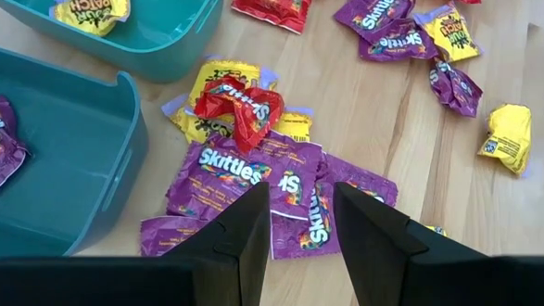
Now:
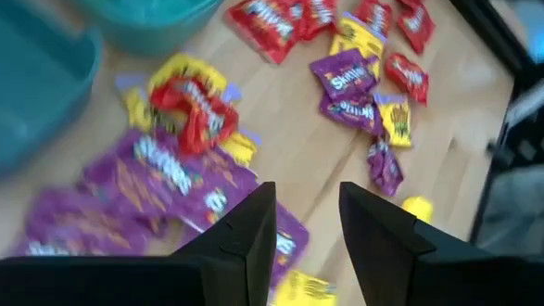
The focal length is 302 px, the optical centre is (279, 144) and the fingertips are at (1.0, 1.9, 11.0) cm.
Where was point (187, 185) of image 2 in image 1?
[257, 177]
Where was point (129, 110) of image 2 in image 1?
[183, 130]
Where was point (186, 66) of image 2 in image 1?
[216, 70]
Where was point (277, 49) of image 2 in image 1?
[294, 16]
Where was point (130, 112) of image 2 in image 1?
[184, 131]
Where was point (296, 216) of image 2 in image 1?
[375, 172]
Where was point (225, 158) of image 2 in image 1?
[283, 140]
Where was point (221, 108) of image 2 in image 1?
[261, 95]
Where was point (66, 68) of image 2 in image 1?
[114, 114]
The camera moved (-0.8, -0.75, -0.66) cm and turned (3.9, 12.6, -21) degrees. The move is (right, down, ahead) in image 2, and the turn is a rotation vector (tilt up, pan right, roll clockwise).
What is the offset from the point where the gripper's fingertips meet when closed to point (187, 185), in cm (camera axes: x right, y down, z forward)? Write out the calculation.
In image 1: (257, 177)
Lens distortion: small
Corrected for the turn = (257, 177) rotated by (-3.9, -12.6, 21) degrees = (174, 176)
Shift in x = 174 - 187 = -13 px
Pixels from centre = 174 - 279 = -105 px
Depth = (focal length × move right - pixels from centre × move ahead) / shift = (302 × (-0.8) - (-105) × (-0.66)) / (-13) = (-241.6 - 69.3) / (-13) = -310.9 / (-13) = 23.9 cm
Right of the camera = (x - centre x) × depth / focal length = (187 - 279) × 23.9 / 302 = -7.3 cm
Down from the camera = (y - centre y) × depth / focal length = (185 - 144) × 23.9 / 302 = 3.2 cm
Offset = (right, down, depth) - fingertips = (-7.3, 3.2, 23.9) - (1.0, 1.9, 11.0) = (-8.3, 1.3, 12.9) cm
Between the fingers? no
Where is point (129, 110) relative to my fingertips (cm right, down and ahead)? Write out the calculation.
In image 1: (183, 130)
Lens distortion: small, but the shift is too small to rely on once the turn is undone
Depth ≈ 25.8 cm
Right of the camera ≈ -13.0 cm
Down from the camera ≈ -2.9 cm
Offset = (right, down, depth) - fingertips = (-13.0, -2.9, 25.8) - (1.0, 1.9, 11.0) = (-14.0, -4.8, 14.8) cm
Between the fingers? no
